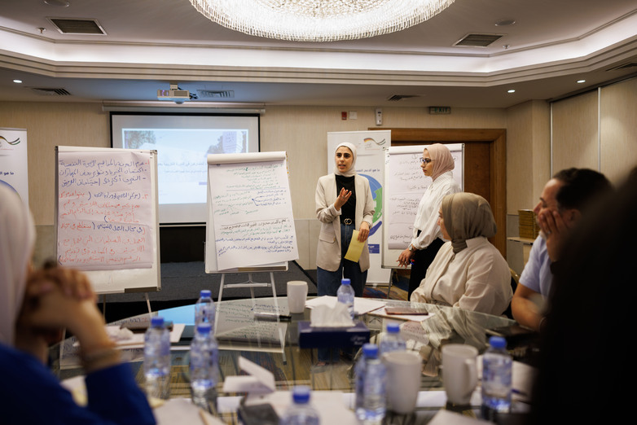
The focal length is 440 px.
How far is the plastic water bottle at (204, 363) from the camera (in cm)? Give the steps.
Edge pixels: (204, 322), (204, 409)
Actual size ≈ 23.4 cm
Size in pixels = 409 - 322 = 87 px
Distance from the camera = focal length · actual size / size in pixels = 440 · 23.4 / 87 = 118.3 cm
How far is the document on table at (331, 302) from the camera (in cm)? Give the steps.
Edge pixels: (305, 304), (383, 307)
Actual size ≈ 36.5 cm
Size in pixels = √((383 - 305)² + (307 - 304)²) = 78 px
Distance from the camera = focal length · actual size / size in pixels = 440 · 36.5 / 78 = 205.9 cm
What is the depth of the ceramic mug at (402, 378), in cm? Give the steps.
Edge pixels: (401, 350), (405, 414)
Actual size ≈ 15.0 cm
Size in pixels = √((405 - 401)² + (414 - 350)²) = 64 px
Distance from the camera = focal length · actual size / size in pixels = 440 · 15.0 / 64 = 103.1 cm
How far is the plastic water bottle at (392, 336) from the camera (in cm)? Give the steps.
Edge pixels: (392, 322), (392, 351)
Actual size ≈ 8.4 cm
Size in pixels = 351 - 322 = 29 px
Distance from the camera = focal length · actual size / size in pixels = 440 · 8.4 / 29 = 127.4 cm
